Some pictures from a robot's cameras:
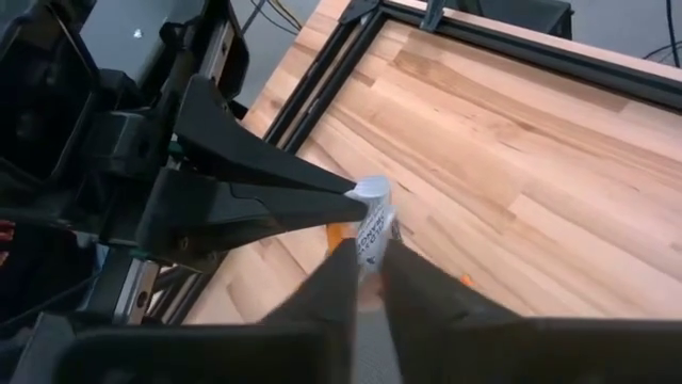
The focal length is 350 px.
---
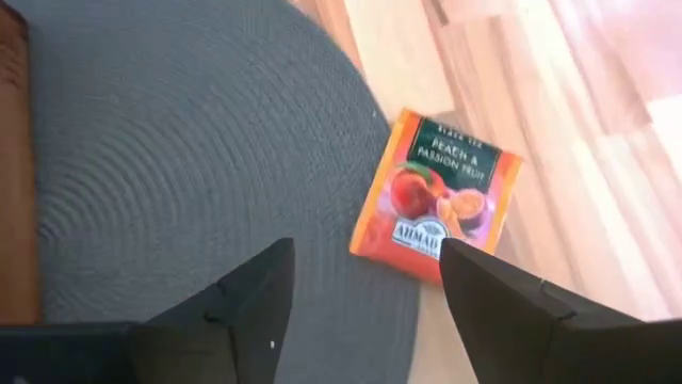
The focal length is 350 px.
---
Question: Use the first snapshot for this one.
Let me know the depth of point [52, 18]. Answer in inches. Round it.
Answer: 4

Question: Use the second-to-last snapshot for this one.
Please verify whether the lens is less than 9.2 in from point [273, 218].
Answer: yes

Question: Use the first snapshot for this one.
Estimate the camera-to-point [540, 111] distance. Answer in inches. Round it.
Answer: 15

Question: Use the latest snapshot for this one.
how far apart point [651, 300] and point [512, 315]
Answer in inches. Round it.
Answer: 5

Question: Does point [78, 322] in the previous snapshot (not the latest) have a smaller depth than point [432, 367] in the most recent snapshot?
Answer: yes

